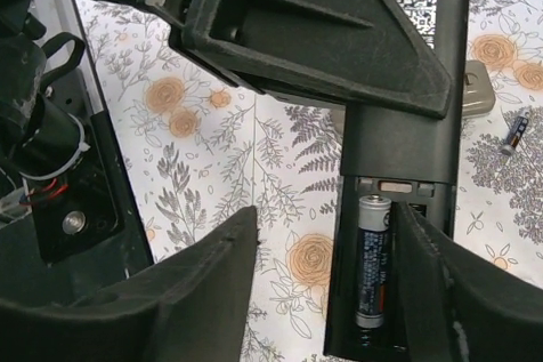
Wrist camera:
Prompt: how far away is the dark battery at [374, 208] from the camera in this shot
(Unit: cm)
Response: ~14.3 centimetres

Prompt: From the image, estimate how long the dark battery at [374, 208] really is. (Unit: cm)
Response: ~4.1 centimetres

